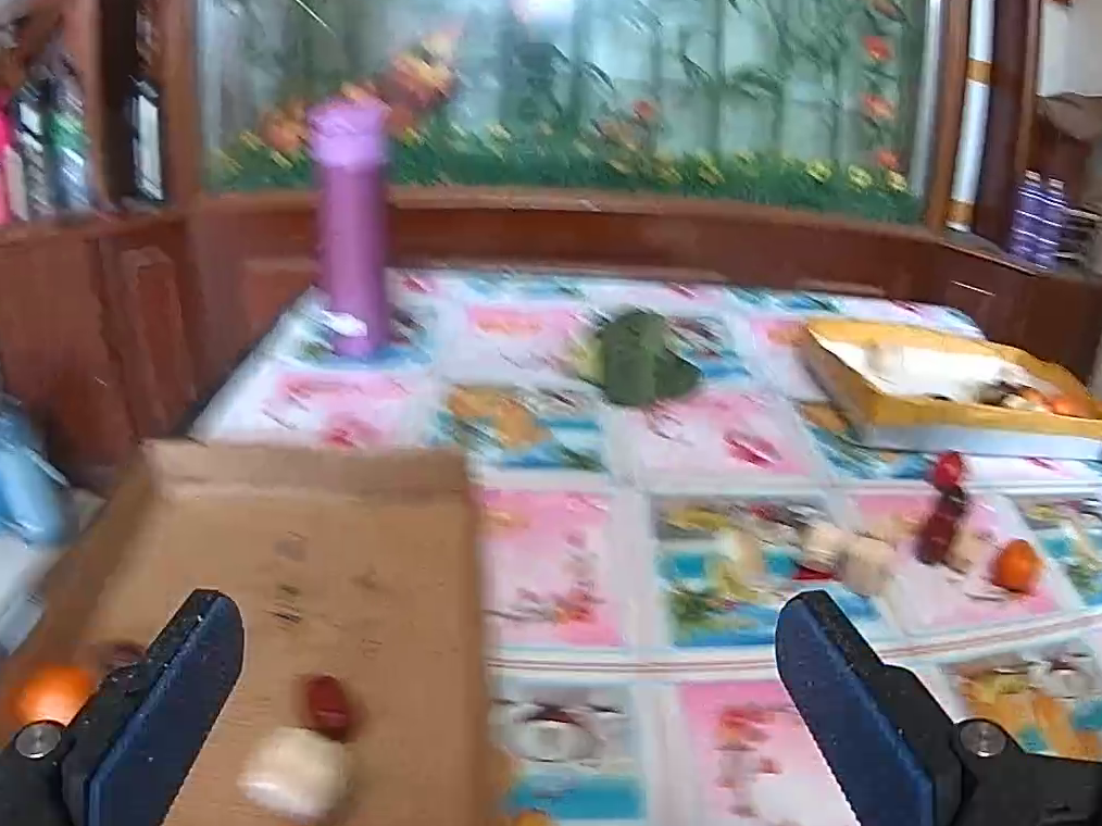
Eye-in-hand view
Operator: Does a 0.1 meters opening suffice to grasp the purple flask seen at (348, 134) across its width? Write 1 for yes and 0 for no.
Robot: 1
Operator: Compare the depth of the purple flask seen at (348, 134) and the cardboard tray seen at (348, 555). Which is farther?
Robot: The purple flask
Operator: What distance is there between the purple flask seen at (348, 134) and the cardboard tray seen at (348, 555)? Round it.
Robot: Around 0.34 meters
